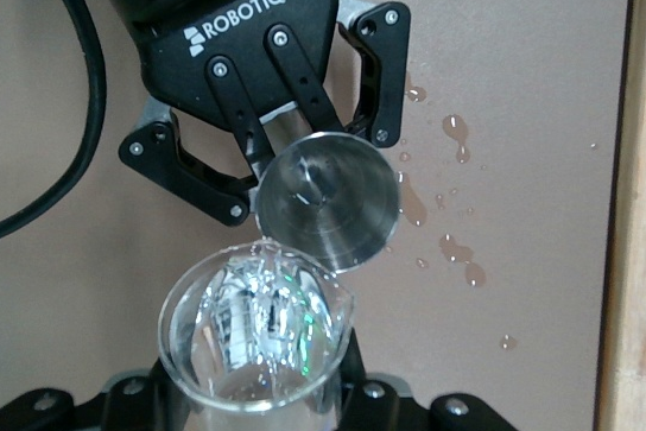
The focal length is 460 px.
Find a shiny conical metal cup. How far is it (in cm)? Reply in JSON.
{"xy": [328, 198], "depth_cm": 15.4}
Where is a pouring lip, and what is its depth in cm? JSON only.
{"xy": [189, 279], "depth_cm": 14.6}
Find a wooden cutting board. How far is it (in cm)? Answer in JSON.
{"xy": [637, 388], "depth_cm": 27.2}
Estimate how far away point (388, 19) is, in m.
0.16
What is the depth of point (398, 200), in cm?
13.9
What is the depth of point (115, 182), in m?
0.29
